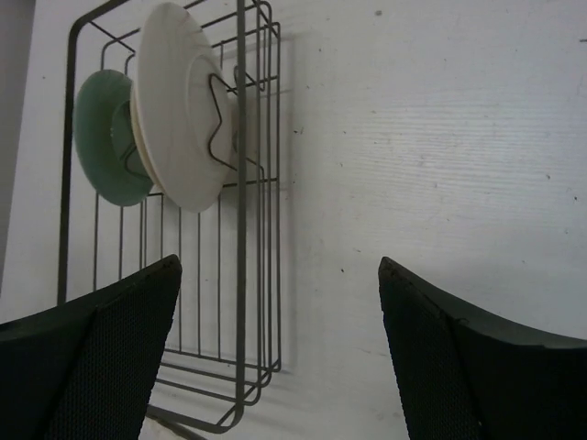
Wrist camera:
If the wrist turned the camera toward the teal plate located at 108,156, would it be turning right or left? Format: JSON -> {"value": "left"}
Would it be wrong to say the part of the white plate located at 176,109 is in the right half of the picture? Format: JSON -> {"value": "yes"}
